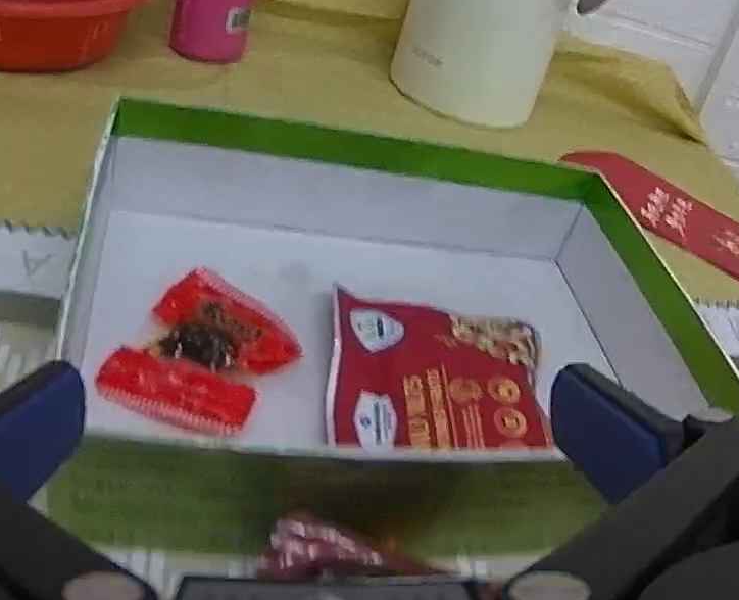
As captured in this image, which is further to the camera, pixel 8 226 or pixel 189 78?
pixel 189 78

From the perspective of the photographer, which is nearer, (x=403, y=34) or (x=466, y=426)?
(x=466, y=426)

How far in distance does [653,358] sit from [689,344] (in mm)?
27

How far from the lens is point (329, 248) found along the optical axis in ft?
1.393

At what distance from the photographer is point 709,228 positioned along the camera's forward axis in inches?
22.97

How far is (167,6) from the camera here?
617 mm

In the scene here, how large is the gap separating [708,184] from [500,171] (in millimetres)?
348

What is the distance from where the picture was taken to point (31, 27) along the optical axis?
0.451 metres

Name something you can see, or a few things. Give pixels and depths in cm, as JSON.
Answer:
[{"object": "red nut pouch", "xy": [434, 370], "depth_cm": 35.2}, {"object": "red candy packet", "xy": [198, 350], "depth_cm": 32.0}, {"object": "green-rimmed box", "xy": [347, 144], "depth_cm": 39.7}]

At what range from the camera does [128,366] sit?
1.019 feet

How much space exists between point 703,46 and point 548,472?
26.23 inches

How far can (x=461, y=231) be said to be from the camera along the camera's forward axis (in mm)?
445

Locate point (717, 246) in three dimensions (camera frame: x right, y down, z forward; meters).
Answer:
(0.278, -0.035, 0.564)

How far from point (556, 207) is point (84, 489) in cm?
32.2

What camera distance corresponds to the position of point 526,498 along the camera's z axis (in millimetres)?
267

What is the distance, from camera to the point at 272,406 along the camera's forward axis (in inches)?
12.85

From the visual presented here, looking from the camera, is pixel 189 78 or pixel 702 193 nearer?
pixel 189 78

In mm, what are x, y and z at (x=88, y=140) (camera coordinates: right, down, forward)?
(-176, -97, 445)
